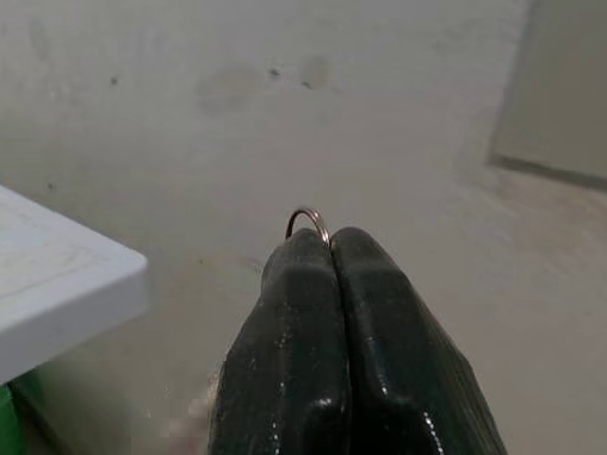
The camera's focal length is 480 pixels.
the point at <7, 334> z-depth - 11.4 inches
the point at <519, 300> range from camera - 12.7 inches
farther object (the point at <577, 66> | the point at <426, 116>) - the point at <426, 116>
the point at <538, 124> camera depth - 11.4 inches
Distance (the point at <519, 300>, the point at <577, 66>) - 5.8 inches
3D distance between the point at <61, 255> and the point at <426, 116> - 11.8 inches
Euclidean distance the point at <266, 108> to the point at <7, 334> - 10.0 inches
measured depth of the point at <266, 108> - 16.2 inches
